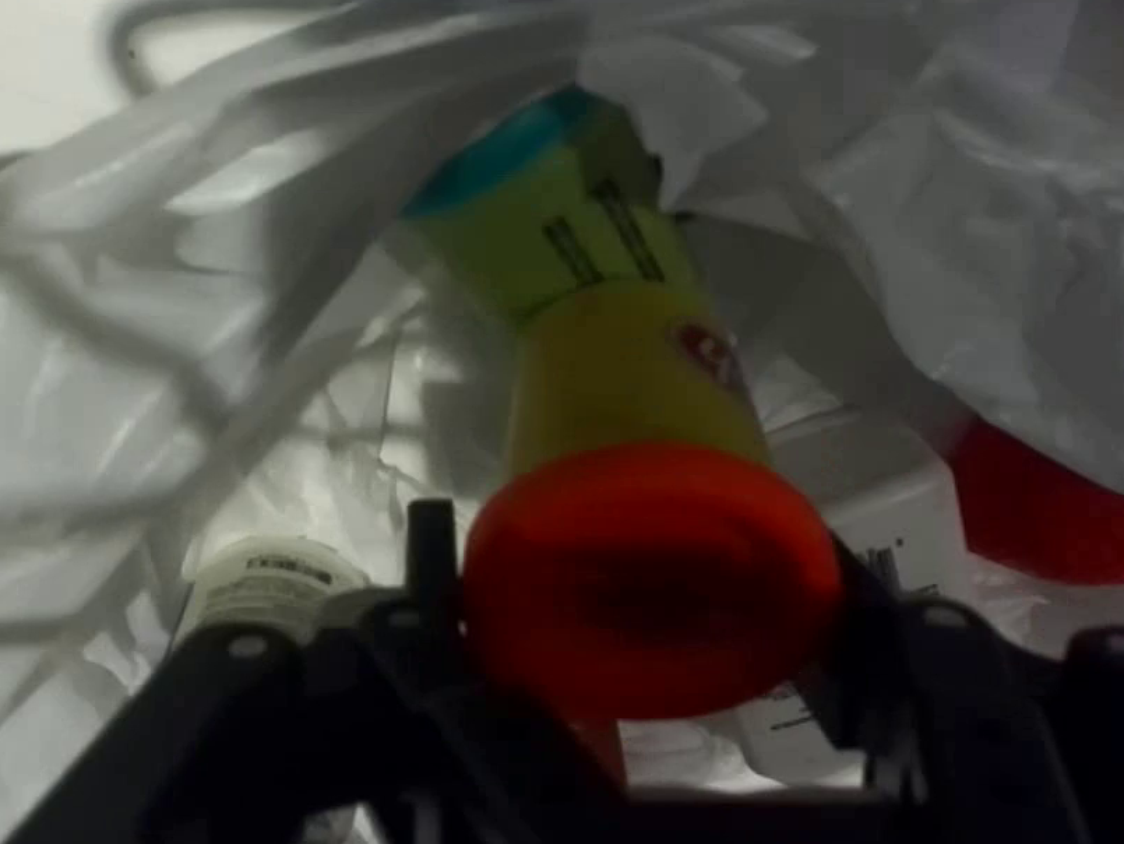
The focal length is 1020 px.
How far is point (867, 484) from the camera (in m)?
0.201
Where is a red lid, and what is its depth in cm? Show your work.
Location: (651, 572)
Opposite edges: (464, 581), (838, 581)
Span in pixels = 838 - 464 = 374 px
Real span ~ 4.9 cm
Distance = focal length * real span / span in pixels = 1020 * 4.9 / 374 = 13.4 cm
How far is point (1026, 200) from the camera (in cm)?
14.4
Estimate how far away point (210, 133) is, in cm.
14.6
